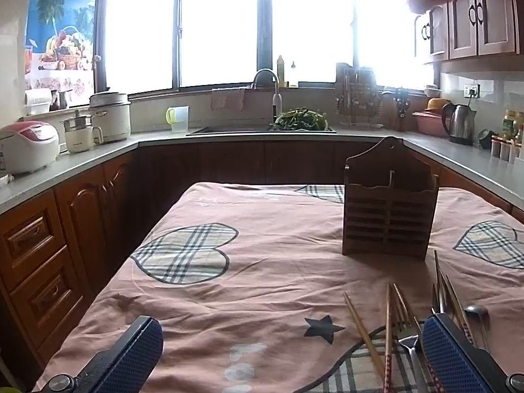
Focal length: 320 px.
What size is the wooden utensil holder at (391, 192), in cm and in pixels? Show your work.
Real size: about 19.0 cm
Opposite edges: (387, 254), (393, 137)
Size in pixels = sqrt((393 - 387)^2 + (254 - 137)^2) = 117 px
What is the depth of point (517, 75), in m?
1.14
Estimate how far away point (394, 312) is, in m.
0.35
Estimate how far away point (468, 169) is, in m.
0.90
